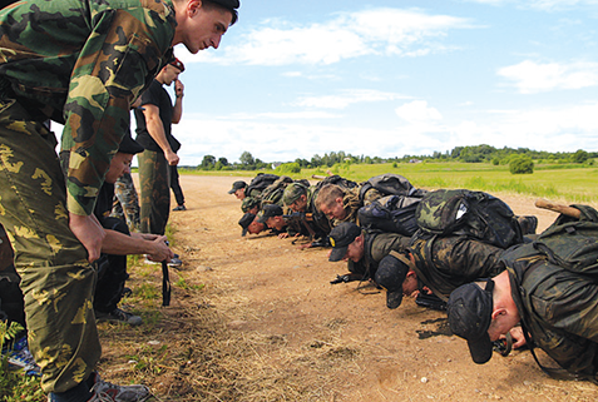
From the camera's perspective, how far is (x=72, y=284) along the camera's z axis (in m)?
2.34

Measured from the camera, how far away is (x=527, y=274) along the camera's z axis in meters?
2.72

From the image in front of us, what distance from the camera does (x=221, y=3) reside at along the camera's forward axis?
7.92 feet

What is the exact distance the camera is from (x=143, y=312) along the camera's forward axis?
4391mm

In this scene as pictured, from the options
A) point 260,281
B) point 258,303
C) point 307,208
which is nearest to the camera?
point 258,303

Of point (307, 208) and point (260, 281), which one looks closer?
point (260, 281)

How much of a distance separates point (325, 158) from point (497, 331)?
21.5 meters

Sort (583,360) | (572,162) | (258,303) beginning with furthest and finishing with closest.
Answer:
(572,162)
(258,303)
(583,360)

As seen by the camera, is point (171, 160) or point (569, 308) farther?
point (171, 160)

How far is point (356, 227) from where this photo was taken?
5327mm

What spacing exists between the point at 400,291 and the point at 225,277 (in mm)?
2470

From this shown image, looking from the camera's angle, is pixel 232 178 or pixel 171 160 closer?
pixel 171 160

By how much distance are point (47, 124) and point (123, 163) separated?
1418 mm

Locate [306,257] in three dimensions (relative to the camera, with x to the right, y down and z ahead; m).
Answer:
(0.15, 0.82, 6.91)

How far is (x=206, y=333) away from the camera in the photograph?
4.01 m

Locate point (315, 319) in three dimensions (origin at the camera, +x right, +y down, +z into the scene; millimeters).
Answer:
(175, 1088, 4338)

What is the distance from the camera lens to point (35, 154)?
2414mm

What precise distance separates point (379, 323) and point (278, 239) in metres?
4.42

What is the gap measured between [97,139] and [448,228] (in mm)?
2852

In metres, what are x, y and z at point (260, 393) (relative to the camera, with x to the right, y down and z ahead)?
(-0.22, 1.19, 3.00)

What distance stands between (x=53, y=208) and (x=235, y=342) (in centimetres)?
195

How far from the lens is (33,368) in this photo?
296 cm

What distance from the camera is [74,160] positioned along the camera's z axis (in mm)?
2195
